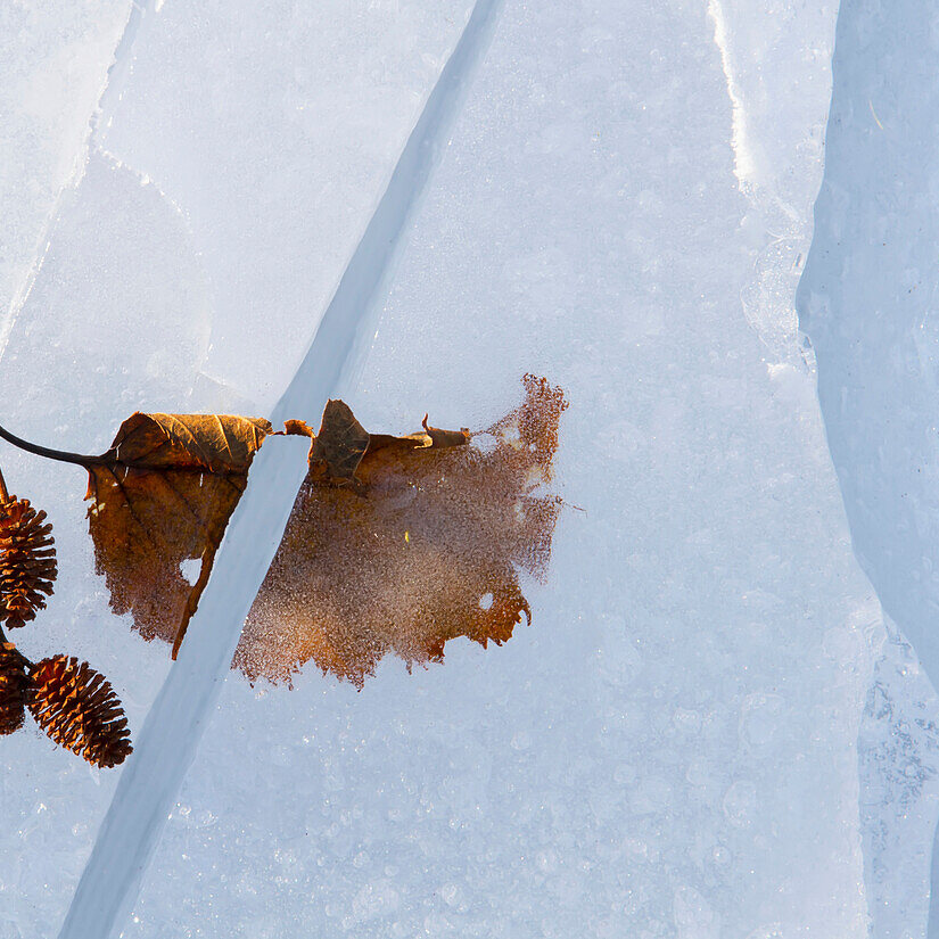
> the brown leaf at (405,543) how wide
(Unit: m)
0.034
